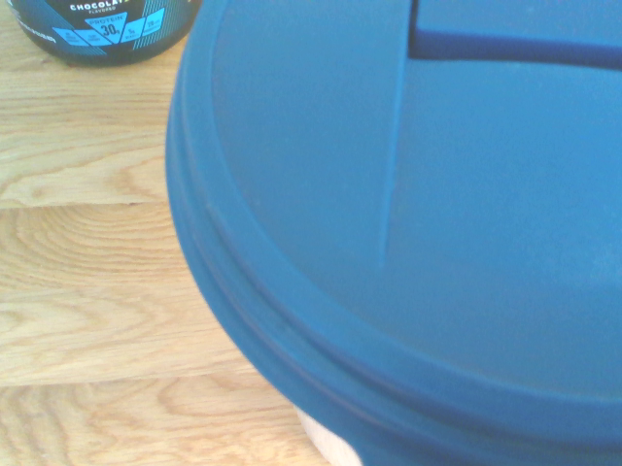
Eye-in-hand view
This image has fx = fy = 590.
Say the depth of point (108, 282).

0.316 m

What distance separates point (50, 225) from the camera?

0.332 m

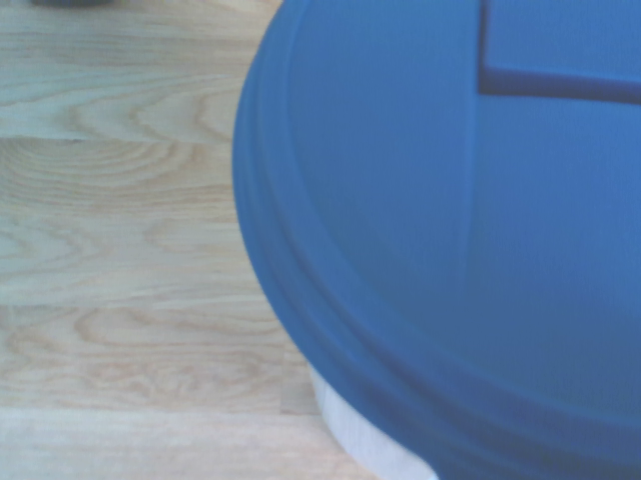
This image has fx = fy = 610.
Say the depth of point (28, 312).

0.313 m

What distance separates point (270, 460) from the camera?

0.283 m

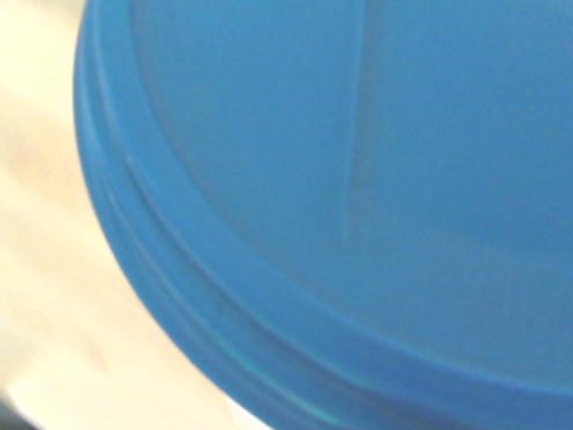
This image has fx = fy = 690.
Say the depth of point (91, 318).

0.374 m

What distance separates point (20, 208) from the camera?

0.388 m

